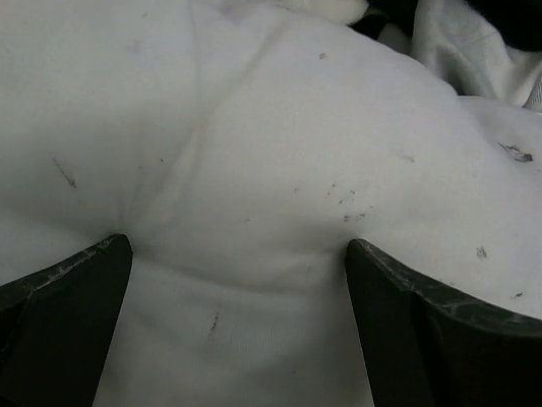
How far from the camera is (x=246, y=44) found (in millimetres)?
134

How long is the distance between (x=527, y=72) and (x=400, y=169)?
0.155m

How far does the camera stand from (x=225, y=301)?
0.468ft

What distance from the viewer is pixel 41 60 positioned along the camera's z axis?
0.112 metres

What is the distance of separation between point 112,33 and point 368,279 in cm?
10.8

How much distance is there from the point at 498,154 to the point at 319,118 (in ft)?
0.274

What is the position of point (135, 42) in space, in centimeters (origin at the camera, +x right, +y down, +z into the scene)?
(-4.2, -4.9, 12.0)

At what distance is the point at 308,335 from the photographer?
0.147 metres

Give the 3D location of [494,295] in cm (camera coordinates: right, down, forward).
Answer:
(8.7, 3.6, 16.0)

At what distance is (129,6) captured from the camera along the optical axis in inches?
4.76

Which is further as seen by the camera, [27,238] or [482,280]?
[482,280]

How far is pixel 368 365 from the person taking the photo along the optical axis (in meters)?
0.123

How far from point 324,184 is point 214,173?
3.7 centimetres

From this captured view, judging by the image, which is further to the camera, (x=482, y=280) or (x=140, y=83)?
(x=482, y=280)

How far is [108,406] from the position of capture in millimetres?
135

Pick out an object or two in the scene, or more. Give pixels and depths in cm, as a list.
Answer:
- speckled pillow (267, 137): 13.0 cm

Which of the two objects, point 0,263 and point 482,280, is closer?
point 0,263

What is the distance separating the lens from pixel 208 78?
0.415 feet
